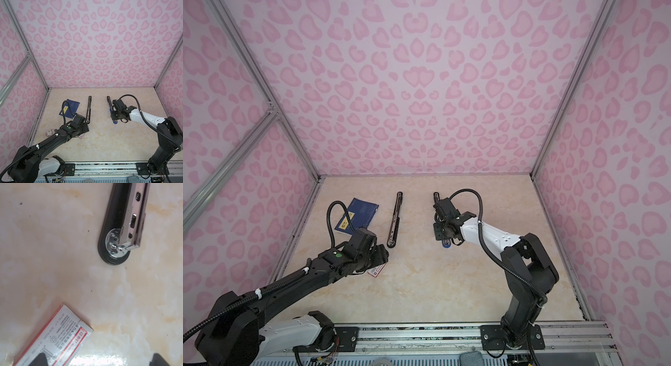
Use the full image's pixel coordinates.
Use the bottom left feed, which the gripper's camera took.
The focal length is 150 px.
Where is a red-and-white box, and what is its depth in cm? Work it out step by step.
Pixel: (60, 340)
Endpoints: (35, 337), (69, 363)
Apparent size = √((69 - 35)² + (363 - 337)²) = 43 px
Real size ≈ 4.1 cm
Distance = focal length · real size / apparent size = 150 · 4.1 / 43 = 14.3 cm
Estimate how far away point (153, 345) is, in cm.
18.7
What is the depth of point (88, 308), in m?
0.159
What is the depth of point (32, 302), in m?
0.142
